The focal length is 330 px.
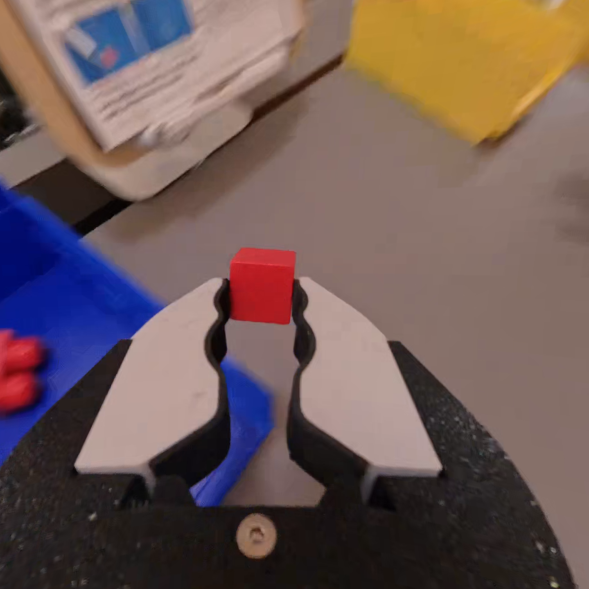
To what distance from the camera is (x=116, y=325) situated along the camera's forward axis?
303mm

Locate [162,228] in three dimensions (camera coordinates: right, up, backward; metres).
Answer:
(-0.157, 0.076, -0.371)

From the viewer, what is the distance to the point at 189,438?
6.3 cm

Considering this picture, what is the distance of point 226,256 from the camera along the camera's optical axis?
0.368 metres

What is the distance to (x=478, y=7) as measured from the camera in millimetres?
607

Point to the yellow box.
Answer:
(483, 40)

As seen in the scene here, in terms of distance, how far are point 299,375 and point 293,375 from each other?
0.247 meters

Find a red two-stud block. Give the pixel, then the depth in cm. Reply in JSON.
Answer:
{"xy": [2, 378], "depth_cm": 23.4}

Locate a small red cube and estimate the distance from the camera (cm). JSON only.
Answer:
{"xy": [261, 287], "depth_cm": 12.9}

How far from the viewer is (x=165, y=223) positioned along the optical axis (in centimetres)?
37.5

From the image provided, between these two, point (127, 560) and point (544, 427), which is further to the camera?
point (544, 427)

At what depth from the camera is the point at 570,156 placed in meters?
0.569

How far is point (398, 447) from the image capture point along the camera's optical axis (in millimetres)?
67

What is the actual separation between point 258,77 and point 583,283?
1.475ft

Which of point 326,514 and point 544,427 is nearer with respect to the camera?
point 326,514

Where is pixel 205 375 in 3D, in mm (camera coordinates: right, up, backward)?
(-23, -20, -78)

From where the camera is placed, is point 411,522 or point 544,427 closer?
point 411,522

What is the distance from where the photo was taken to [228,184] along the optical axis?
1.383ft

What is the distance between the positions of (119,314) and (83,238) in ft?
0.404

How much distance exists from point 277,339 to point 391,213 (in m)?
0.233
